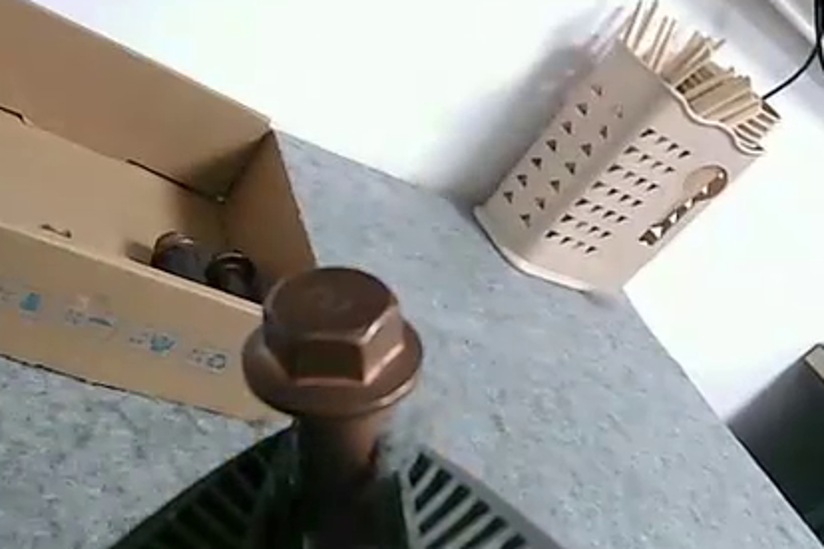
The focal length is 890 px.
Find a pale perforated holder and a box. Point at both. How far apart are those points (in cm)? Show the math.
Pale perforated holder: pixel (623, 164), depth ≈ 62.1 cm
Box: pixel (16, 273), depth ≈ 26.7 cm
Offset across the image ≈ 30.2 cm
Depth offset = 62.1 − 26.7 = 35.4 cm
Straight-line distance = √(offset across the image² + depth offset²) = √(30.2² + 35.4²) = 46.5 cm
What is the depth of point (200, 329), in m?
0.301
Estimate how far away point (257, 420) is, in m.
0.341
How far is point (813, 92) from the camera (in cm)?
74.7
